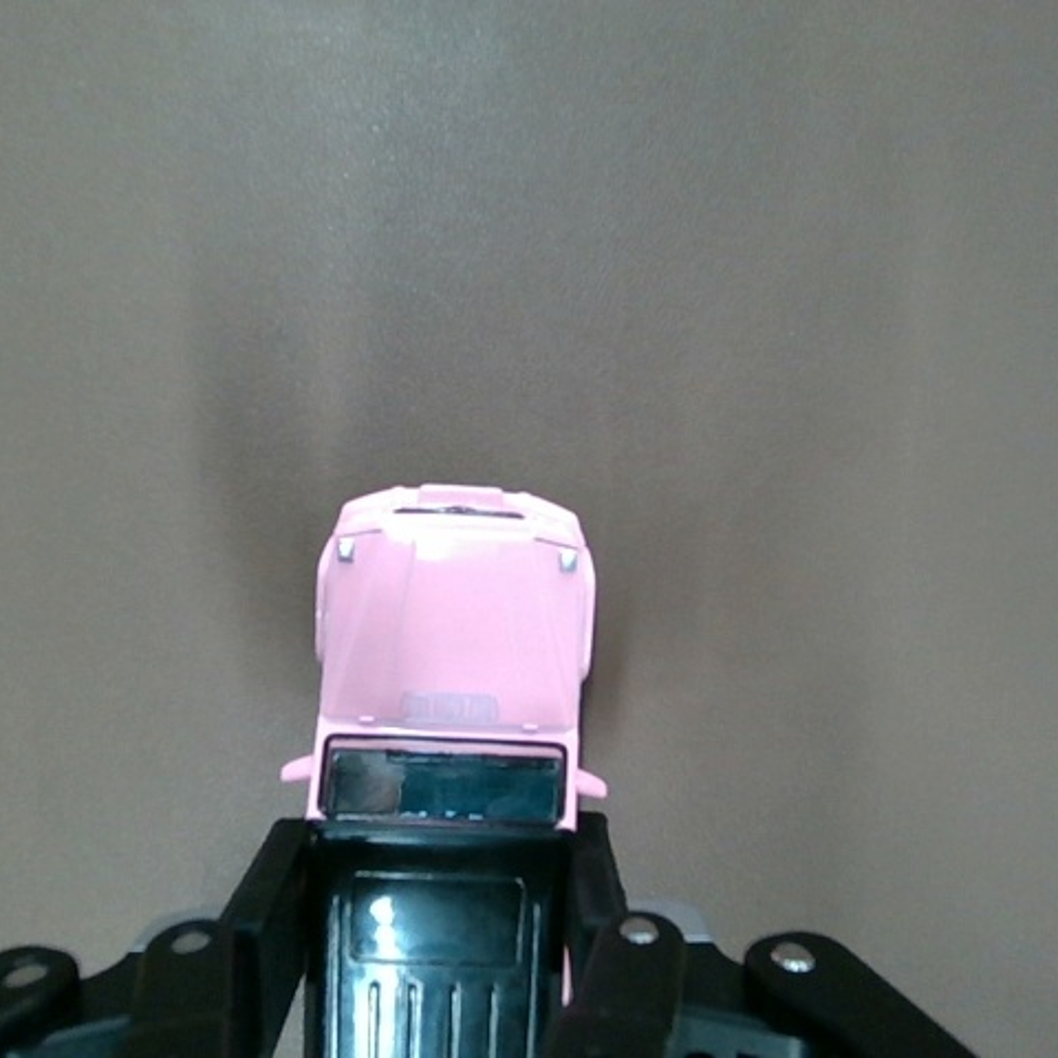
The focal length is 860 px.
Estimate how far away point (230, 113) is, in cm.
16.5
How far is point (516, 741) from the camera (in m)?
0.142
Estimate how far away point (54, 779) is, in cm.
18.3
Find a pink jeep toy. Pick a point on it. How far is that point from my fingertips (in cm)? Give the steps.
Where the fingertips would meet: at (440, 861), depth ≈ 16.4 cm
Pink jeep toy: at (455, 589), depth ≈ 14.3 cm
Forward = object depth − fingertip depth = 14.3 − 16.4 = -2.1 cm
Right of the fingertips ≈ 0.4 cm
Down from the fingertips ≈ -5.4 cm
Distance = √(forward² + right² + down²) = √((-2.1)² + 0.4² + (-5.4)²) = 5.8 cm
